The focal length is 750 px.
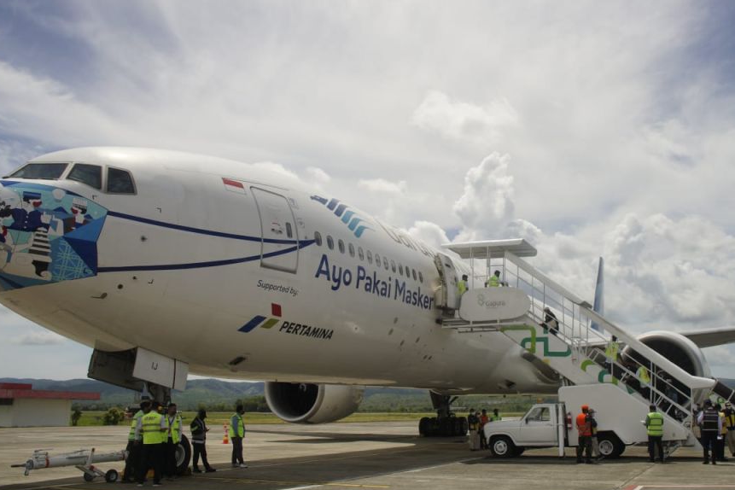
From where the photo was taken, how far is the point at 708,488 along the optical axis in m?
10.2

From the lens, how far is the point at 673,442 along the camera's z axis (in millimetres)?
17005

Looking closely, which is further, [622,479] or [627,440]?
[627,440]

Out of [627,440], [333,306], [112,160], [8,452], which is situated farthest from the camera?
[8,452]

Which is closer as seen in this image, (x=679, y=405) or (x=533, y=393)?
(x=679, y=405)

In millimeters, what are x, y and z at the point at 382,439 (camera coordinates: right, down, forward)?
(519, 6738, 25959)

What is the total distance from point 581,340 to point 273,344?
8.58m

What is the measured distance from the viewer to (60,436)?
93.2 ft

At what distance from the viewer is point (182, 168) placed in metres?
11.1

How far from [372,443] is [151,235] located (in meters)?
14.6

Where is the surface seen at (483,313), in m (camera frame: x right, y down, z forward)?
(2.56, 1.51, 16.29)

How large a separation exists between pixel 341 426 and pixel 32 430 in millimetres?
15708

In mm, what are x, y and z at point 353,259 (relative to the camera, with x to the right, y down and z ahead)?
(-239, 257, 13594)

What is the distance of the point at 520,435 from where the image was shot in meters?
16.0

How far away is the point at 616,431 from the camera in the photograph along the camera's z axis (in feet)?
51.9

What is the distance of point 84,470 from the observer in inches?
436

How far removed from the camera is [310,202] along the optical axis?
1300 cm

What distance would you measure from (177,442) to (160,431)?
936 mm

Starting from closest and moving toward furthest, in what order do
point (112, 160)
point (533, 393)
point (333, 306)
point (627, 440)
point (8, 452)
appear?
point (112, 160), point (333, 306), point (627, 440), point (8, 452), point (533, 393)

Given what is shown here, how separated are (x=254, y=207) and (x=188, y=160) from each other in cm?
119

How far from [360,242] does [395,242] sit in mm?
1711

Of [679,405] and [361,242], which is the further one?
[679,405]

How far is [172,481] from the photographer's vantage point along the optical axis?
11262 millimetres
